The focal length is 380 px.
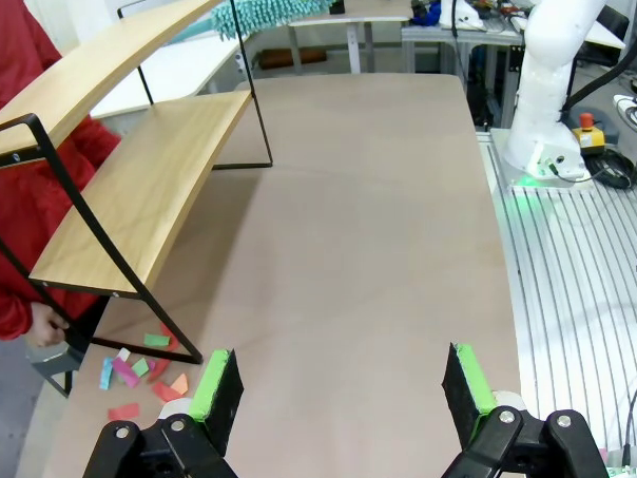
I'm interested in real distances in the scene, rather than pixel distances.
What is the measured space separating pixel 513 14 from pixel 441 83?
1308 millimetres

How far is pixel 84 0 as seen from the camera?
1437mm

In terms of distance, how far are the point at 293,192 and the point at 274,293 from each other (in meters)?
0.208

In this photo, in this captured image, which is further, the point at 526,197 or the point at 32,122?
the point at 526,197

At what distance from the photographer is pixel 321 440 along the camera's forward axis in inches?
14.88

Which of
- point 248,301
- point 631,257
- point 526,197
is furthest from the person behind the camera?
point 526,197

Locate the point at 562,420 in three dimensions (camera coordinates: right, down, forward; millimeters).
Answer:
(67, 50, 81)

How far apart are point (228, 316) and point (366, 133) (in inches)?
18.07

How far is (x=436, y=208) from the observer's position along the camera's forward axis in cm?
58.8

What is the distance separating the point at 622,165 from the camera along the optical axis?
76.9 cm

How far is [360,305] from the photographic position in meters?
0.489

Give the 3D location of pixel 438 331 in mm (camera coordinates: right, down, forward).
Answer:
(147, 114, 447)

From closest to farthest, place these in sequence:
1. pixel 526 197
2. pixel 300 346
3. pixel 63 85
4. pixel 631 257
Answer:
pixel 63 85, pixel 300 346, pixel 631 257, pixel 526 197

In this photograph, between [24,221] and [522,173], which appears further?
[522,173]

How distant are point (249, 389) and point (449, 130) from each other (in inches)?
24.05

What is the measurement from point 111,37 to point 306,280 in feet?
1.407

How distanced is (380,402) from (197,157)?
378mm

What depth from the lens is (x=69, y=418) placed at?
415 mm

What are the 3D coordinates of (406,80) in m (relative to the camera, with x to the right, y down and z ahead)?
(0.221, -0.402, 0.899)

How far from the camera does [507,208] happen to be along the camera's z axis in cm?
76.3

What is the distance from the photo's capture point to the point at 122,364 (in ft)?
1.515

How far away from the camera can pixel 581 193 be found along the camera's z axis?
29.73 inches
